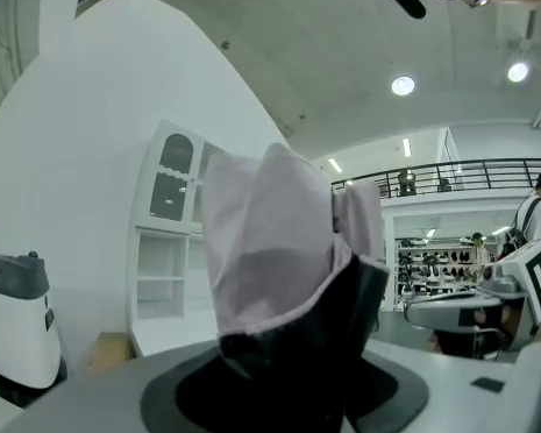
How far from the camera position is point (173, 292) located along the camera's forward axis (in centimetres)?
97.4

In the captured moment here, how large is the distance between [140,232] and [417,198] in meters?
4.786

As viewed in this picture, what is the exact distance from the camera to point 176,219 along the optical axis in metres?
0.907

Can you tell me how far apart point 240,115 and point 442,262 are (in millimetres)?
4846

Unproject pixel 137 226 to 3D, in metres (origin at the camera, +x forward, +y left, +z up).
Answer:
(0.754, 0.645, -0.026)

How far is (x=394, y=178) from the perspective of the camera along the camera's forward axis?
3999mm

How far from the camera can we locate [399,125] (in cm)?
388.9

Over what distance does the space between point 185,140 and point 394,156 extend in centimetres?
599.2

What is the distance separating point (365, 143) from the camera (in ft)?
15.219

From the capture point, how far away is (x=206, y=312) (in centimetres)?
104.7

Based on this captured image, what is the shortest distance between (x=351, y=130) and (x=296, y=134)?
159.1 cm

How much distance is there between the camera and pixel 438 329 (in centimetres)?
11.1

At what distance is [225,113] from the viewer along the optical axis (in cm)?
156.7

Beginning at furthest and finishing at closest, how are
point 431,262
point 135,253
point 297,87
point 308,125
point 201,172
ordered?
point 308,125
point 297,87
point 431,262
point 201,172
point 135,253

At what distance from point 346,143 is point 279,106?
7.099 feet

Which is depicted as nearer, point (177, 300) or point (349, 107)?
point (177, 300)

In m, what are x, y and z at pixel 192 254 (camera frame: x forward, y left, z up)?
(1.191, 0.564, -0.258)

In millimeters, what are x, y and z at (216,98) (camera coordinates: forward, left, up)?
(1519, 500, 1116)

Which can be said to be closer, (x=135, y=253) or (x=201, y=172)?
(x=135, y=253)

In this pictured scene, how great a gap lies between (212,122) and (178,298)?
1.396m

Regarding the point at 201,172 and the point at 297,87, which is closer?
the point at 201,172

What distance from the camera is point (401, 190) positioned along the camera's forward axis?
3889mm

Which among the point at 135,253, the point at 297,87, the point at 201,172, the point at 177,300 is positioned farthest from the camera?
the point at 297,87
